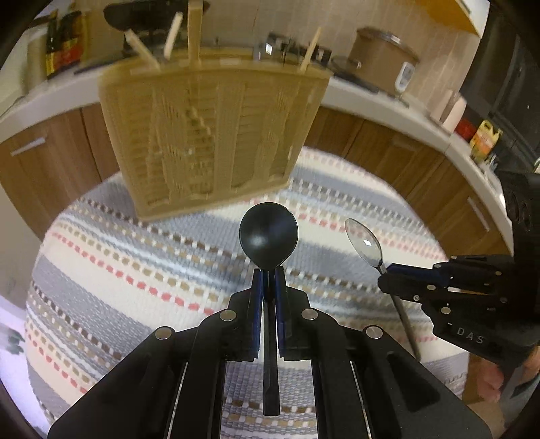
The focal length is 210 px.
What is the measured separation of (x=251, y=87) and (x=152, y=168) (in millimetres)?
97

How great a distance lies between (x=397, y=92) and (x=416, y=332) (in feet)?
2.590

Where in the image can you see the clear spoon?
[365,241]

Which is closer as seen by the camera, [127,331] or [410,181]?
[127,331]

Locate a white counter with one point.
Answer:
(388, 101)

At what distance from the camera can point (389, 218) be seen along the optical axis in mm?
266

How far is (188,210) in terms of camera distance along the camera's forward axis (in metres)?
0.198

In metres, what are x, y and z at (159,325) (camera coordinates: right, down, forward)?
(-0.088, 0.082, 0.136)

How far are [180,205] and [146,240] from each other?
0.159ft

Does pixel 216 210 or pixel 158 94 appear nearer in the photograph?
pixel 158 94

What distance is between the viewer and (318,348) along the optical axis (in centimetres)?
6.0

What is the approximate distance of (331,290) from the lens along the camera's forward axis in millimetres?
186

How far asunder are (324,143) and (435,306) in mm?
429

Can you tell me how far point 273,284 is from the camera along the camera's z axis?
0.117 metres

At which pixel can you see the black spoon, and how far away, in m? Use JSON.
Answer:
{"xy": [268, 236], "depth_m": 0.127}

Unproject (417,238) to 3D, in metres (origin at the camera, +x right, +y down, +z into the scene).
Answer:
(0.224, 0.022, 0.258)

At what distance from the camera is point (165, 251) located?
0.570ft

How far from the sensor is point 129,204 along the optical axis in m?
0.191

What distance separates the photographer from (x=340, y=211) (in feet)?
0.821

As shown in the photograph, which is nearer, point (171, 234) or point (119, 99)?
point (119, 99)
